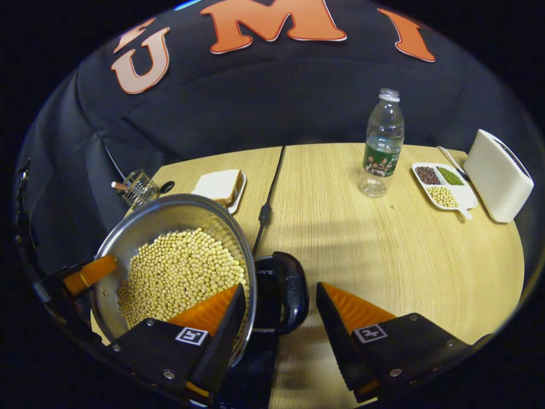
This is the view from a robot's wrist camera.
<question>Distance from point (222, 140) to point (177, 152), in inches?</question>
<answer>8.9 inches</answer>
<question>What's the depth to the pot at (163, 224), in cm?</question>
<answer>23.7 centimeters</answer>
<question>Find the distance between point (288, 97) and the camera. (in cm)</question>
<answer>44.0 centimeters</answer>
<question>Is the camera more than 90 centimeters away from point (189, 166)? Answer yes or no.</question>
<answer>No</answer>
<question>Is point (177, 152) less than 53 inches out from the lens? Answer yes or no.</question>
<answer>Yes</answer>
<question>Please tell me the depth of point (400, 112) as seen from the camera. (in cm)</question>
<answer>18.9 centimeters</answer>
